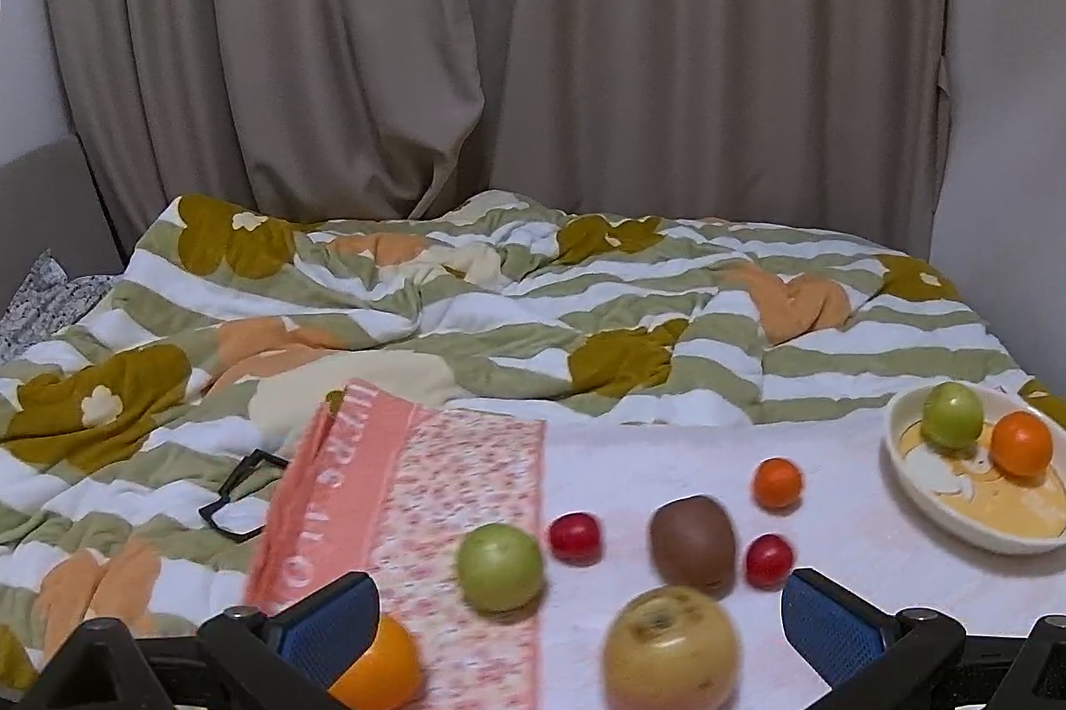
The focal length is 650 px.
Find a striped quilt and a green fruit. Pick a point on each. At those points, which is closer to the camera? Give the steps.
Striped quilt: pixel (47, 501), depth ≈ 66.2 cm
Green fruit: pixel (500, 560), depth ≈ 35.8 cm
Depths: 35.8 < 66.2
Answer: green fruit
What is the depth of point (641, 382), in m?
0.86
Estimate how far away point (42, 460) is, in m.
0.68
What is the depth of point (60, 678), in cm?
6.8
